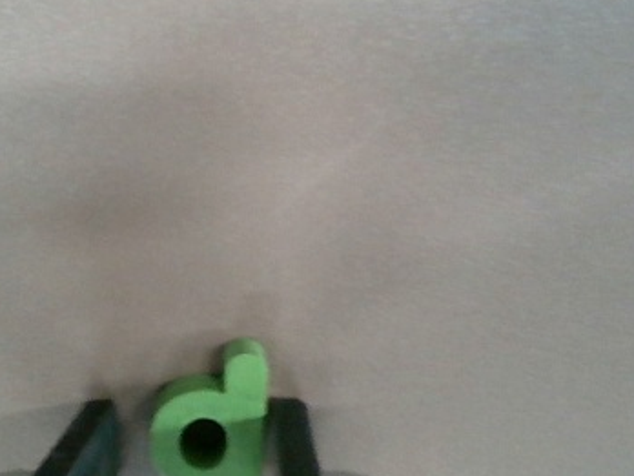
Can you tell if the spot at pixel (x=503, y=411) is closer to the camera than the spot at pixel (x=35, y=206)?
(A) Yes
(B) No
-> (B) No
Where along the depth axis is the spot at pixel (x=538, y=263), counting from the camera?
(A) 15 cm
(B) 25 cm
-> (A) 15 cm
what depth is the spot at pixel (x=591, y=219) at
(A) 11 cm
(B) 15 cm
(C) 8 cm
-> (B) 15 cm
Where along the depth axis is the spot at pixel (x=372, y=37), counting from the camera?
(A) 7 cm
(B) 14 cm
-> (B) 14 cm
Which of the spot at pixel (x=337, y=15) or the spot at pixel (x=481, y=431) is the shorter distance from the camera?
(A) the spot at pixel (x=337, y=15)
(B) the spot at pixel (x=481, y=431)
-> (A) the spot at pixel (x=337, y=15)
